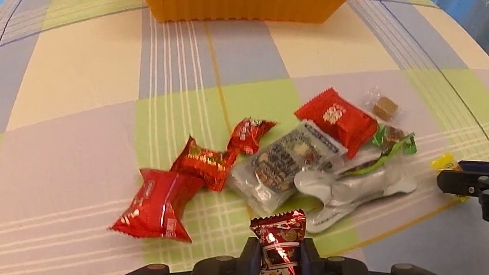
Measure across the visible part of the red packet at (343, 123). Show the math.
Actual size: about 6.1 cm
Opposite edges: (312, 99), (366, 142)
Size in pixels = sqrt((366 - 312)^2 + (142 - 99)^2) = 69 px
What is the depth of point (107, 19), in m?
0.31
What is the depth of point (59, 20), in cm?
30.0
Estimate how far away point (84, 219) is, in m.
0.19
